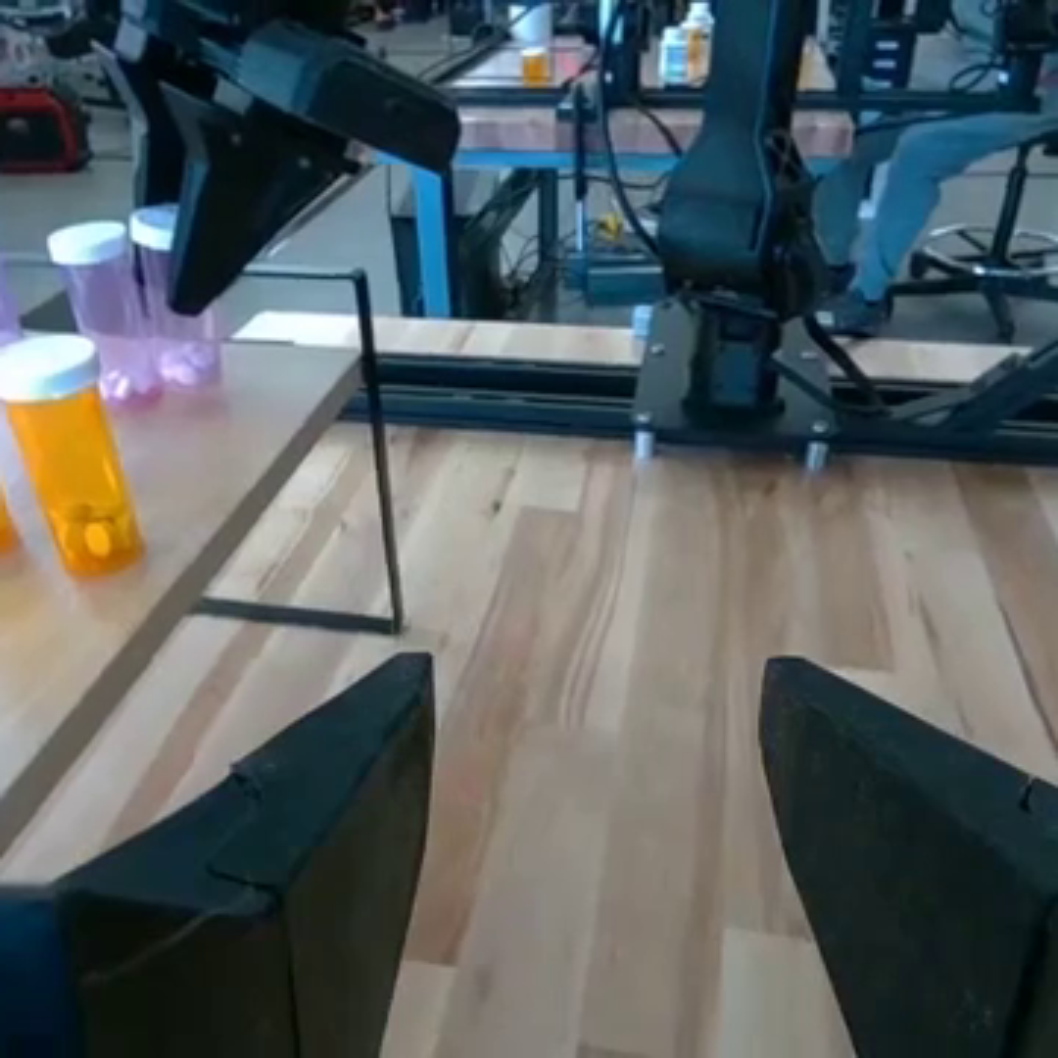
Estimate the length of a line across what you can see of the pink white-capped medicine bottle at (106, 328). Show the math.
Real size ≈ 6.5 cm
Edge pixels: (83, 223), (124, 404)
Size in pixels = √((124 - 83)² + (404 - 223)²) = 186 px
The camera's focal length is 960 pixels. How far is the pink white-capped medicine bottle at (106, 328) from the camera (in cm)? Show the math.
Distance = focal length · real size / size in pixels = 960 · 6.5 / 186 = 33.5 cm
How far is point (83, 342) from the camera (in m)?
0.25
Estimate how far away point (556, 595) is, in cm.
49.1
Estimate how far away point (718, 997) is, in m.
0.31
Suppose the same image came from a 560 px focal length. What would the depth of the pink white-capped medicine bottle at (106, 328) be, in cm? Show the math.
Distance = focal length · real size / size in pixels = 560 · 6.5 / 186 = 19.6 cm
